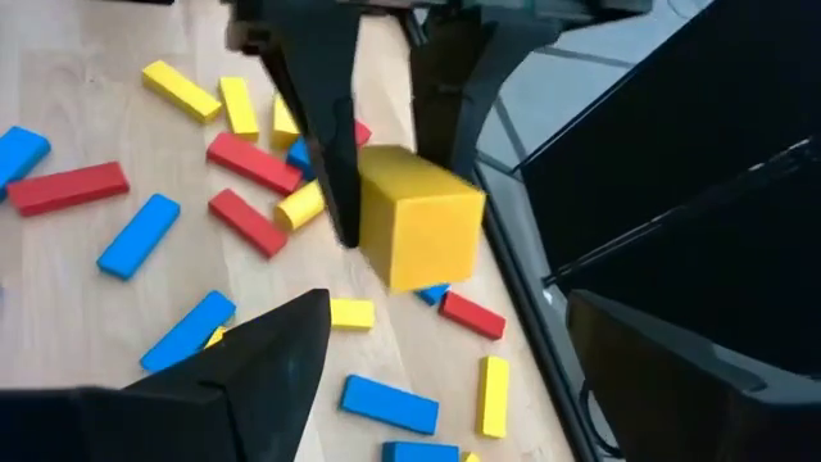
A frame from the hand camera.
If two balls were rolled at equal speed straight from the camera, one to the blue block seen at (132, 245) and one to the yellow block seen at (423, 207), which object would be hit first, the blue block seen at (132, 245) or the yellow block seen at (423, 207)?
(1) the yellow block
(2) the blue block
(1) the yellow block
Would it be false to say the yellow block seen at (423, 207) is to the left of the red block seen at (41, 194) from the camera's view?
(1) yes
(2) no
(1) yes
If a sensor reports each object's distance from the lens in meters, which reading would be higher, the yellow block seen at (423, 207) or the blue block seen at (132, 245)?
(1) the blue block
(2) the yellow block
(1) the blue block
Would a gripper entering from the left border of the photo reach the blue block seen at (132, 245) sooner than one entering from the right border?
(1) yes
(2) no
(1) yes
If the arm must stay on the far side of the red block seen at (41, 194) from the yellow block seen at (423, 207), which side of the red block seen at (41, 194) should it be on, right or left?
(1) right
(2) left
(2) left
